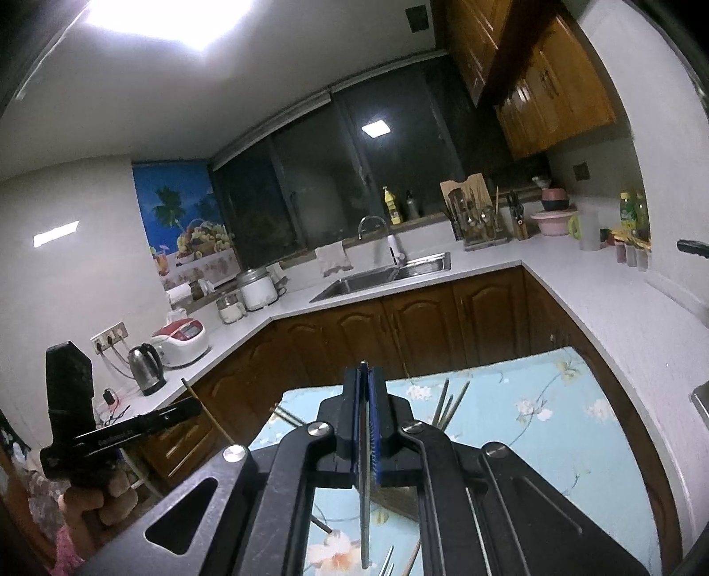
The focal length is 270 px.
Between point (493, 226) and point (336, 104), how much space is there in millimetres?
1470

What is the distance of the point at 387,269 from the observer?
1.755 m

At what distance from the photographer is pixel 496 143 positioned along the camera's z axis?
4.787 ft

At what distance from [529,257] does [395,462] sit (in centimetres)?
127.7

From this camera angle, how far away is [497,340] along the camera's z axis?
1.266m

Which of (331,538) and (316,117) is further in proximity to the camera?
(316,117)

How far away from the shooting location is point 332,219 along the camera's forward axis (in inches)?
81.02

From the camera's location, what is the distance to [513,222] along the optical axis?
4.603 ft

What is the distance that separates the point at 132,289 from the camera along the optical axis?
124.7 centimetres

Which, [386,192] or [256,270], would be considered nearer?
[386,192]

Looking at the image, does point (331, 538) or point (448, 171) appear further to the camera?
point (448, 171)

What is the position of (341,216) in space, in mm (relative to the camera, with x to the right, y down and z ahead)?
(-140, -672, 2023)

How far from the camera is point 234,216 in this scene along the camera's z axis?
230.1 cm

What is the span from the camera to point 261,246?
2318 mm

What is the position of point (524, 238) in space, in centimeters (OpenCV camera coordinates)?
(95.7, -38.4, 135.5)

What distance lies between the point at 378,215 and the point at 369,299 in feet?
2.587

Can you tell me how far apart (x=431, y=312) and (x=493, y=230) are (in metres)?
0.641
